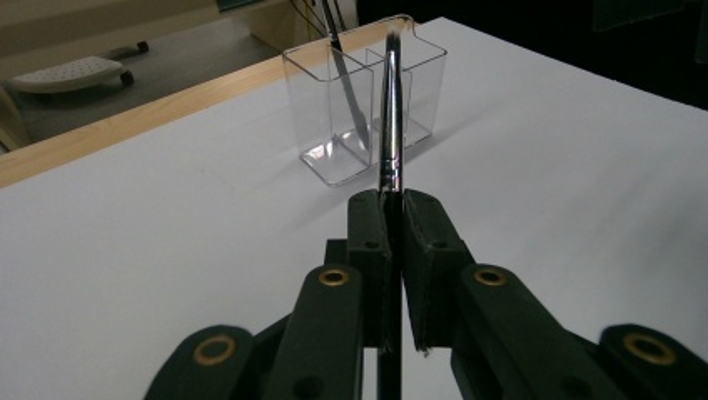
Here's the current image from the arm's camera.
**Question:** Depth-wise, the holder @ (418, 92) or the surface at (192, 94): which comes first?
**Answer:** The holder @ (418, 92)

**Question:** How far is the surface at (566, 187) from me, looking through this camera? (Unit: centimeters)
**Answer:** 30.8 centimeters

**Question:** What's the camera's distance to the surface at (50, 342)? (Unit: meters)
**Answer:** 0.224 meters

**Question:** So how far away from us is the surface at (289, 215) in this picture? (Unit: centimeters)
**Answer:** 29.2 centimeters

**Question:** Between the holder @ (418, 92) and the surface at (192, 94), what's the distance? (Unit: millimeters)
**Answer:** 305 millimeters

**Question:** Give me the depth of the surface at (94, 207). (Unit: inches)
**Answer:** 11.9 inches

